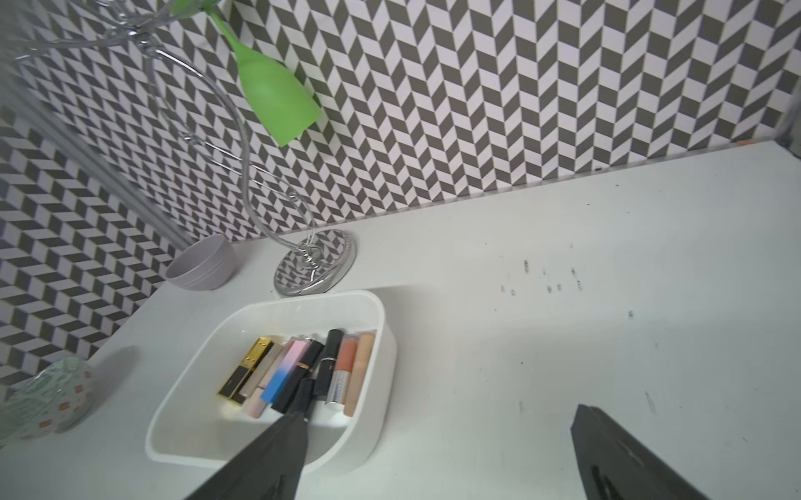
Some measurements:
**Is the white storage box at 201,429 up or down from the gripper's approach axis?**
It's down.

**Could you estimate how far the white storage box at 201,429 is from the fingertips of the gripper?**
Close to 36 cm.

